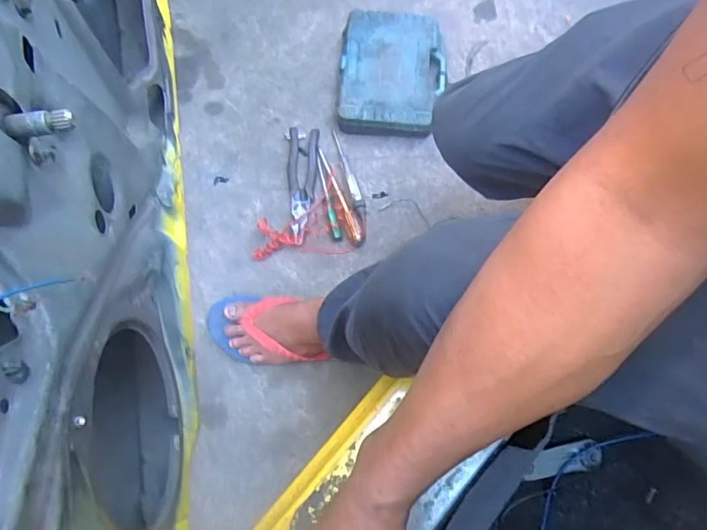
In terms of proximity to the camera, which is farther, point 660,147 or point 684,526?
point 684,526

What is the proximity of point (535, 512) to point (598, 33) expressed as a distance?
486 mm

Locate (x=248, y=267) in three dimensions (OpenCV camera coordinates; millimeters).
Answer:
(-176, 4, 869)

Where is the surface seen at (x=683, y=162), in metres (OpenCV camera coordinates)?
(0.133, -0.041, 0.205)

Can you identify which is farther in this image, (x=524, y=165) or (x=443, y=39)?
(x=443, y=39)

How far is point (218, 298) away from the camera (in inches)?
33.12

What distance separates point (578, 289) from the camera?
0.246 m

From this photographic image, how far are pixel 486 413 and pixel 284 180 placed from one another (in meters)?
0.687

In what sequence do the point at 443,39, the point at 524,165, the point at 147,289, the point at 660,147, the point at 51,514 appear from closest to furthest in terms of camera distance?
the point at 660,147
the point at 51,514
the point at 147,289
the point at 524,165
the point at 443,39

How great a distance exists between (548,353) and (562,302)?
0.028 m

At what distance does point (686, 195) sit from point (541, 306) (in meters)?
0.079

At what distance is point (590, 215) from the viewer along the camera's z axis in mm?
238

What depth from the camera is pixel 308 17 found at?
3.300 ft

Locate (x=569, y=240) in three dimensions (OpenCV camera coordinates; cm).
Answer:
(10.3, -1.2, 24.5)

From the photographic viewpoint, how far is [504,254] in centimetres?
27.1

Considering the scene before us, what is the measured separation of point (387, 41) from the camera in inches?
36.51

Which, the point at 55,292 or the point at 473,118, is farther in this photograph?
the point at 473,118

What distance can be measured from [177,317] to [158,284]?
1.69 inches

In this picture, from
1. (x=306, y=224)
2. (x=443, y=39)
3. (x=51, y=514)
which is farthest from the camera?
(x=443, y=39)

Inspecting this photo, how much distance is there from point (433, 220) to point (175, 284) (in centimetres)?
52.3

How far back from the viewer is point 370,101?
89.2 centimetres

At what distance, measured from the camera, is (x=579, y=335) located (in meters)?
0.251

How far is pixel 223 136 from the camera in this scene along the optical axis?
93.0cm
